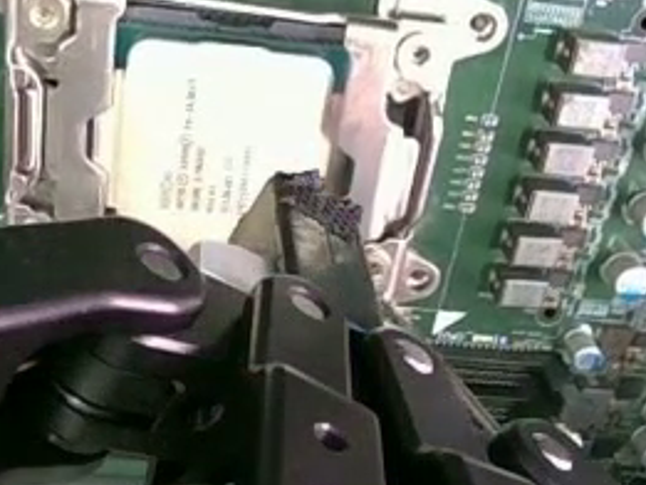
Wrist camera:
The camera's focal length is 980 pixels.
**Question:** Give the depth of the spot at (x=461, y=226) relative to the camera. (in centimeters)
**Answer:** 21.2 cm

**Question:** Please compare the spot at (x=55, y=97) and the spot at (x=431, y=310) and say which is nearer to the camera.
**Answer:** the spot at (x=55, y=97)

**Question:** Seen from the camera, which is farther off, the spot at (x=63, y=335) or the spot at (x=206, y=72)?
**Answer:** the spot at (x=206, y=72)

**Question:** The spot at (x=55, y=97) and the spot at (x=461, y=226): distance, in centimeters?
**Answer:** 8.8 cm

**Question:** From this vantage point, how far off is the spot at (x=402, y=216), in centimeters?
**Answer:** 20.3 cm

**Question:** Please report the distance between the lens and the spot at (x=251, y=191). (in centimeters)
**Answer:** 19.3 cm

